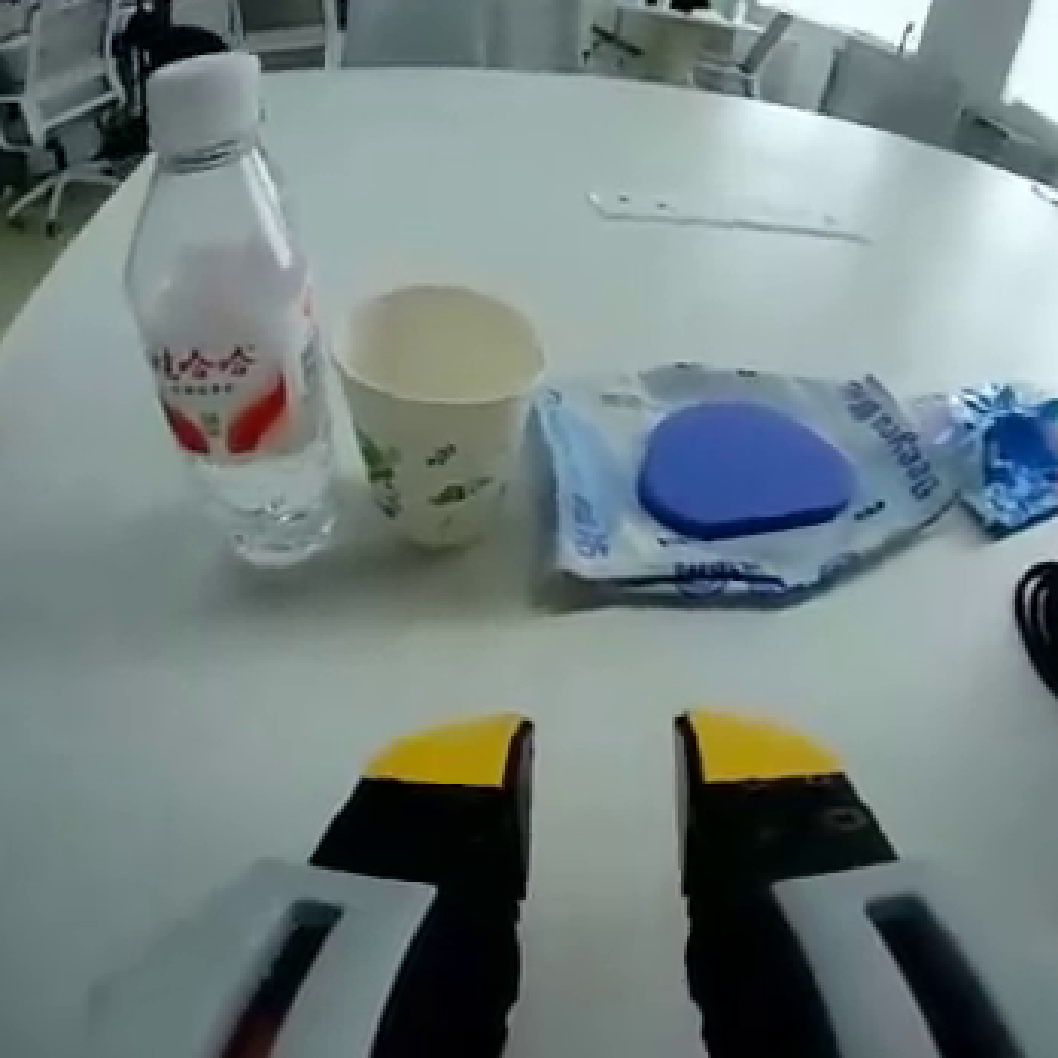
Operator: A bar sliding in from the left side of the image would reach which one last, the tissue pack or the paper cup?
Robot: the tissue pack
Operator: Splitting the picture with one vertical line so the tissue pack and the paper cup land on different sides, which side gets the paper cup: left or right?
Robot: left
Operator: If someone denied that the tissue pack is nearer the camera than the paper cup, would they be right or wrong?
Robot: right
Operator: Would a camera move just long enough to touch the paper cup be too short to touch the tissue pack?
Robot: yes
